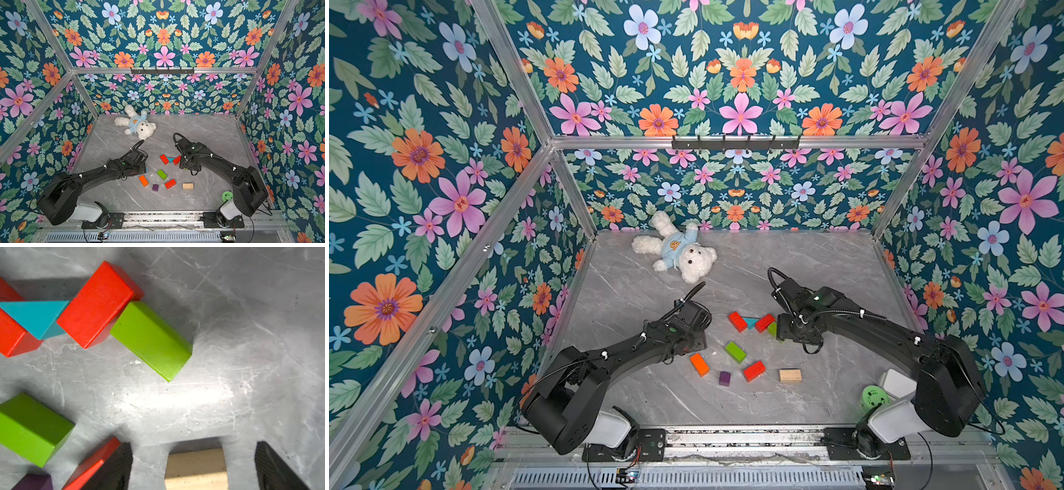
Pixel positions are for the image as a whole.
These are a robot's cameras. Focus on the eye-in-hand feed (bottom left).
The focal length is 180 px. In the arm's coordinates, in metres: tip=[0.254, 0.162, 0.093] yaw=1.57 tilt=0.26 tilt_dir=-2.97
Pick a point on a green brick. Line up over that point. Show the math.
Green brick: pixel (151, 339)
Spot straight below the gripper: (190, 387)
Error right in the picture ≈ -0.030 m
Error up in the picture ≈ 0.049 m
Picture right, in the arm's axes = (cos(yaw), sin(yaw)) = (cos(1.57), sin(1.57)) = (0.001, 1.000)
Picture up, in the arm's axes = (-sin(yaw), cos(yaw)) = (-1.000, 0.001)
Move = error right * picture right + error up * picture up = -0.030 * (0.001, 1.000) + 0.049 * (-1.000, 0.001) = (-0.049, -0.030) m
Target = tip + move = (0.254, 0.162) + (-0.049, -0.030) = (0.205, 0.132) m
Length of the move = sqrt((-0.049)^2 + (-0.030)^2) = 0.057 m
Lined up before the move (within 0.02 m)? 0.057 >= 0.02, so no
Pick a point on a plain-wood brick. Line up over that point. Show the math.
Plain-wood brick: pixel (195, 473)
Spot straight below the gripper: (190, 387)
Error right in the picture ≈ 0.007 m
Error up in the picture ≈ -0.073 m
Picture right, in the arm's axes = (cos(yaw), sin(yaw)) = (cos(1.57), sin(1.57)) = (0.001, 1.000)
Picture up, in the arm's axes = (-sin(yaw), cos(yaw)) = (-1.000, 0.001)
Move = error right * picture right + error up * picture up = 0.007 * (0.001, 1.000) + (-0.073) * (-1.000, 0.001) = (0.073, 0.007) m
Target = tip + move = (0.254, 0.162) + (0.073, 0.007) = (0.327, 0.169) m
Length of the move = sqrt(0.073^2 + 0.007^2) = 0.073 m
Lined up before the move (within 0.02 m)? 0.073 >= 0.02, so no
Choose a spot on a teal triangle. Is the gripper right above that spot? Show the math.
Teal triangle: pixel (35, 316)
Spot straight below the gripper: (190, 387)
Error right in the picture ≈ -0.118 m
Error up in the picture ≈ 0.065 m
Picture right, in the arm's axes = (cos(yaw), sin(yaw)) = (cos(1.57), sin(1.57)) = (0.001, 1.000)
Picture up, in the arm's axes = (-sin(yaw), cos(yaw)) = (-1.000, 0.001)
Move = error right * picture right + error up * picture up = -0.118 * (0.001, 1.000) + 0.065 * (-1.000, 0.001) = (-0.065, -0.118) m
Target = tip + move = (0.254, 0.162) + (-0.065, -0.118) = (0.189, 0.044) m
Length of the move = sqrt((-0.065)^2 + (-0.118)^2) = 0.135 m
Lined up (within 0.02 m)? 0.135 >= 0.02, so no
